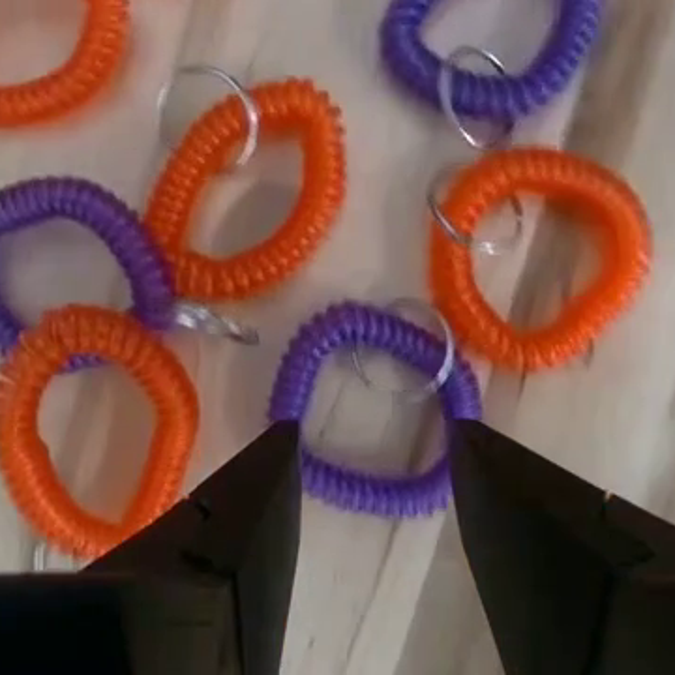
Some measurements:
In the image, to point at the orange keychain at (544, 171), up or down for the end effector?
up
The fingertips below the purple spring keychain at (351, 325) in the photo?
yes
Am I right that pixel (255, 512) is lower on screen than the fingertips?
yes
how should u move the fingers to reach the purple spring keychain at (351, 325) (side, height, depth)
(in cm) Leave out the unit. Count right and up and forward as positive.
[-0.5, +0.8, +3.9]
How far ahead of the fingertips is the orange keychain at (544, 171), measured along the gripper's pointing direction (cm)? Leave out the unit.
5.2
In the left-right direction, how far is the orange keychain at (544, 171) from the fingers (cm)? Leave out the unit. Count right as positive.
+4.1
